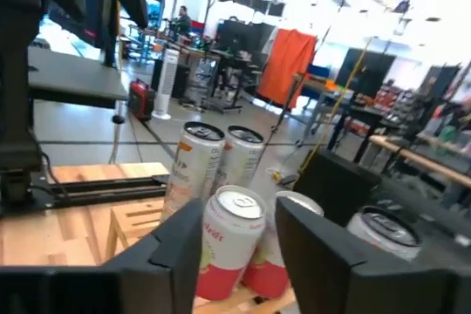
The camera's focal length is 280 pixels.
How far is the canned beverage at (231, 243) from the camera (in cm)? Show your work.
True span ≈ 12.6 cm
Edges: (226, 297), (237, 186)
Apparent span = √((237 − 226)² + (297 − 186)²) = 112 px
Distance from the camera = focal length × true span / apparent span = 280 × 12.6 / 112 = 31.5 cm
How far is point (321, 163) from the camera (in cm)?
247.2
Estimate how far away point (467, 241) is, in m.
2.167
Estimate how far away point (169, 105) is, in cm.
471.6
